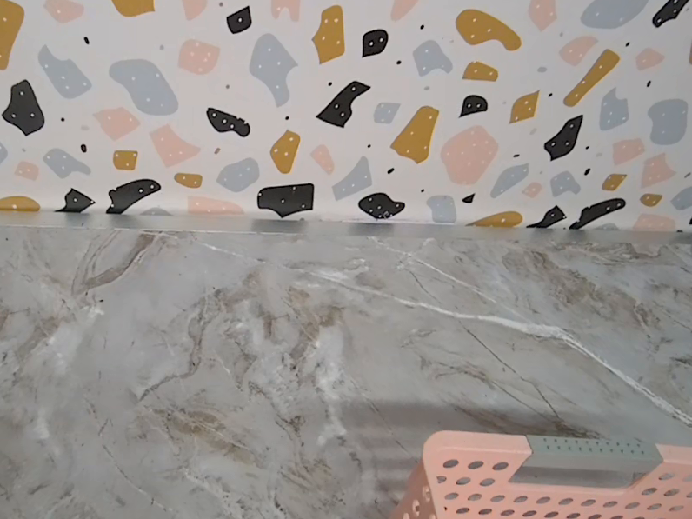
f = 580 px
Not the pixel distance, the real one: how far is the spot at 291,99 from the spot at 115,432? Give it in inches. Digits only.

11.5

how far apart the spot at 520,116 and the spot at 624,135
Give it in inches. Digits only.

4.5

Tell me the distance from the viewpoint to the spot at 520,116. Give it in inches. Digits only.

23.4

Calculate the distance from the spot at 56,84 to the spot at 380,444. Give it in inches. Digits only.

13.7

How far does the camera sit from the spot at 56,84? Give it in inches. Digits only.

16.6

